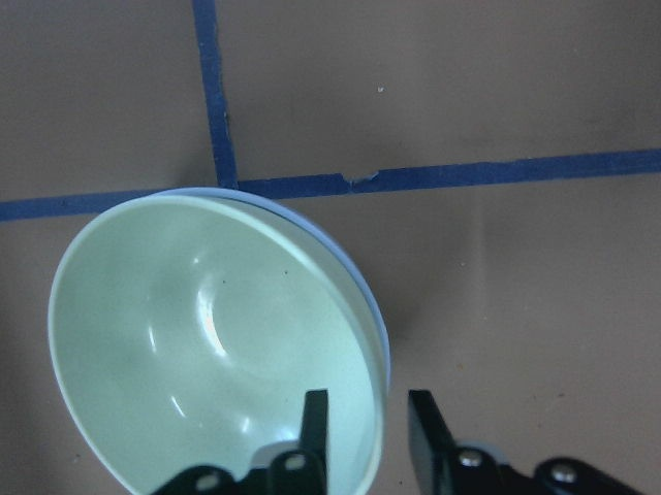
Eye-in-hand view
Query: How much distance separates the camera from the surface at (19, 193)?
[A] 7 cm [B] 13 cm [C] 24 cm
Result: [C]
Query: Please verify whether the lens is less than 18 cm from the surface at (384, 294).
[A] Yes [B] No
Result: [B]
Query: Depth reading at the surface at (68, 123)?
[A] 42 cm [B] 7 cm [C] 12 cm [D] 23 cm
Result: [D]
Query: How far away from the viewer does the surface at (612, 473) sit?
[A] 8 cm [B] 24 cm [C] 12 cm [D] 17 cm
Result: [B]
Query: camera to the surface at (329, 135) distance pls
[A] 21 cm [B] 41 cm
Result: [A]
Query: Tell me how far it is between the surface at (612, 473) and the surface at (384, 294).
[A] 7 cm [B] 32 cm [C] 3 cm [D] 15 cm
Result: [D]
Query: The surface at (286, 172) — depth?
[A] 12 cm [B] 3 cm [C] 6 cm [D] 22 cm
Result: [D]
